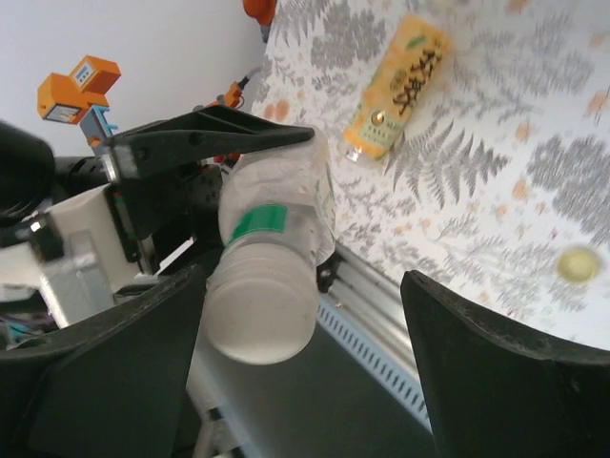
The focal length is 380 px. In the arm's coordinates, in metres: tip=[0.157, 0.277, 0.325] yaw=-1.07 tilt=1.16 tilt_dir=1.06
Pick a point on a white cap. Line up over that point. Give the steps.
White cap: at (262, 310)
Spot straight below the gripper: (302, 275)
Offset right in the picture ~ 0.009 m (as if seen from straight overhead; perspective puts the point's pixel left of the landing spot)
Offset up in the picture ~ -0.008 m
Picture right, in the arm's axes = (cos(yaw), sin(yaw)) = (cos(-1.07), sin(-1.07)) = (0.480, -0.877)
Picture up, in the arm's axes = (-sin(yaw), cos(yaw)) = (0.877, 0.480)
Move = offset right * picture right + offset up * picture up = 0.009 * (0.480, -0.877) + (-0.008) * (0.877, 0.480) = (-0.003, -0.012) m
Goal = tip + move = (0.157, 0.277) + (-0.003, -0.012) = (0.154, 0.265) m
Length of the move = sqrt((-0.003)**2 + (-0.012)**2) = 0.012 m
Lined up to begin with (within 0.02 m)? 0.012 < 0.02, so yes
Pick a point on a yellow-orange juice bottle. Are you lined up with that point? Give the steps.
Yellow-orange juice bottle: at (398, 86)
Spot straight below the gripper: (302, 275)
Offset right in the picture ~ -0.143 m (as if seen from straight overhead; perspective puts the point's pixel right of the landing spot)
Offset up in the picture ~ 0.187 m
Picture right, in the arm's axes = (cos(yaw), sin(yaw)) = (cos(-1.07), sin(-1.07)) = (0.480, -0.877)
Picture up, in the arm's axes = (-sin(yaw), cos(yaw)) = (0.877, 0.480)
Move = offset right * picture right + offset up * picture up = -0.143 * (0.480, -0.877) + 0.187 * (0.877, 0.480) = (0.095, 0.215) m
Goal = tip + move = (0.157, 0.277) + (0.095, 0.215) = (0.252, 0.492) m
Length of the move = sqrt(0.095**2 + 0.215**2) = 0.235 m
Lined up (within 0.02 m)? 0.235 >= 0.02, so no
